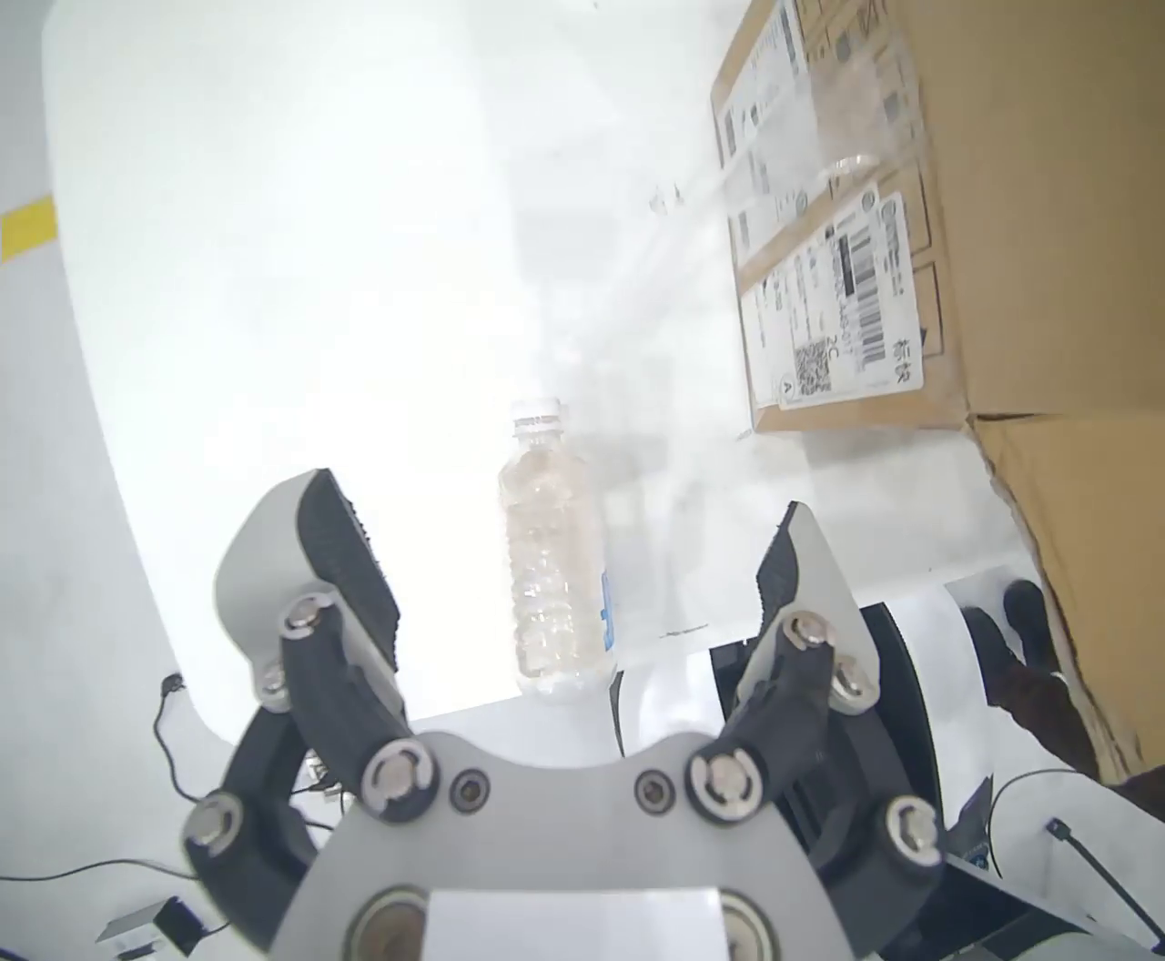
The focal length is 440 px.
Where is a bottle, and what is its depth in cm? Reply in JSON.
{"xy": [564, 635], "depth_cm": 24.9}
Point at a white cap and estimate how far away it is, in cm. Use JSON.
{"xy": [535, 415], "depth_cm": 24.8}
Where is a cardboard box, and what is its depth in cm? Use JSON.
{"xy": [1025, 359], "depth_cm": 12.0}
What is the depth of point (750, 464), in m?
0.310
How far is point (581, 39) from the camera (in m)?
0.271
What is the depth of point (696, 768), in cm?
5.6
